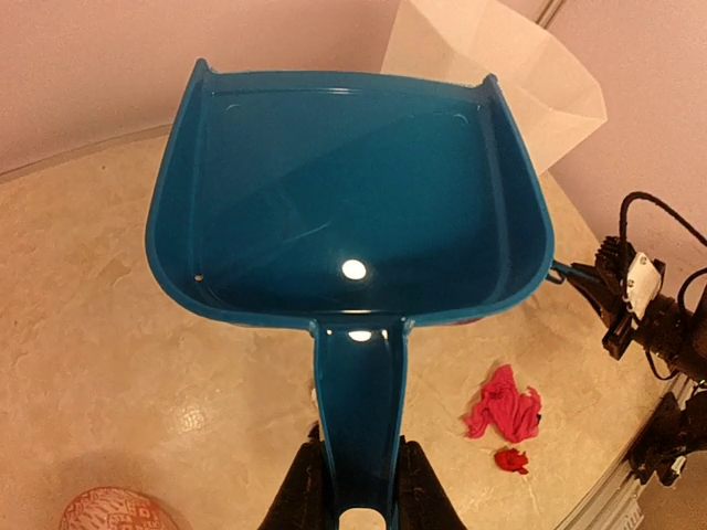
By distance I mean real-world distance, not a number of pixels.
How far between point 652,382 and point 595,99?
0.528m

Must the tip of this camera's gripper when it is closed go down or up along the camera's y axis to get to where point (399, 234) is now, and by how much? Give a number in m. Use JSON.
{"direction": "up", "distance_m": 0.060}

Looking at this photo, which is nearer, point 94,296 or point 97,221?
point 94,296

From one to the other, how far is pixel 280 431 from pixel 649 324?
37.6 cm

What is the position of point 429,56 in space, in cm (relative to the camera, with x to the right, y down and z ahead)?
(5.8, -16.2, 27.0)

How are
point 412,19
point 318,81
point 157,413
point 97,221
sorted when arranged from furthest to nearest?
point 97,221 → point 157,413 → point 412,19 → point 318,81

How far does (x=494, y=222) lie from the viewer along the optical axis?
0.413ft

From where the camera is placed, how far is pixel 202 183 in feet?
0.397

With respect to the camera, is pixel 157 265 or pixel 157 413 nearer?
pixel 157 265

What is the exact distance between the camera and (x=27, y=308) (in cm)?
32.5

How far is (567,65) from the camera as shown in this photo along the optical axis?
347mm

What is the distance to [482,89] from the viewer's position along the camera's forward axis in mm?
146

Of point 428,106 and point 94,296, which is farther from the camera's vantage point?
point 94,296

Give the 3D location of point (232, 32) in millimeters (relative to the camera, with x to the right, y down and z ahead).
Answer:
(-160, -305, 432)

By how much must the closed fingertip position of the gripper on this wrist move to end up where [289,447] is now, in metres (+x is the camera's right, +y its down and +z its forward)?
(-0.065, 0.128, 0.258)

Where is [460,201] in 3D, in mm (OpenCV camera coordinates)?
(36, -22, 127)

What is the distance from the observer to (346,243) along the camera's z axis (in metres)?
0.120

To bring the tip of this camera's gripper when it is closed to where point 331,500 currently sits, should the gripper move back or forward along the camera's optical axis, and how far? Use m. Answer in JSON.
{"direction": "back", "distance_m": 0.019}

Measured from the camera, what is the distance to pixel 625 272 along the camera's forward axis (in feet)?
0.896

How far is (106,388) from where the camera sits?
0.322m

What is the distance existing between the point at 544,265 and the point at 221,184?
10.2cm

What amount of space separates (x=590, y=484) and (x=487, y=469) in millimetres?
186

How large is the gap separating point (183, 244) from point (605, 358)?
638 millimetres

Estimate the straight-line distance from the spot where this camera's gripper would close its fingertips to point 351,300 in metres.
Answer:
0.045

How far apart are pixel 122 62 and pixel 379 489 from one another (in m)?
0.519

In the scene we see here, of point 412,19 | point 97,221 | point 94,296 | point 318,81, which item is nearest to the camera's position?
point 318,81

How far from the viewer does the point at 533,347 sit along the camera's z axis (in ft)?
1.625
